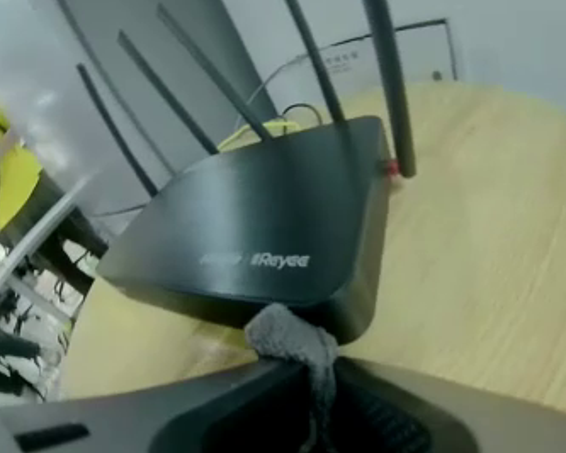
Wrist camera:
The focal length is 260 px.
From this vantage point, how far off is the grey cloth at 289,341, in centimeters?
10.3 centimeters
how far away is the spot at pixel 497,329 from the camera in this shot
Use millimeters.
87 millimeters
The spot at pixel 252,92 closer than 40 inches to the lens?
yes
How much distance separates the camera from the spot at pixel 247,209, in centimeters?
16.7 centimeters
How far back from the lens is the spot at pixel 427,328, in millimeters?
105 millimeters
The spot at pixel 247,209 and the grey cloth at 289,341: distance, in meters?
0.091 meters
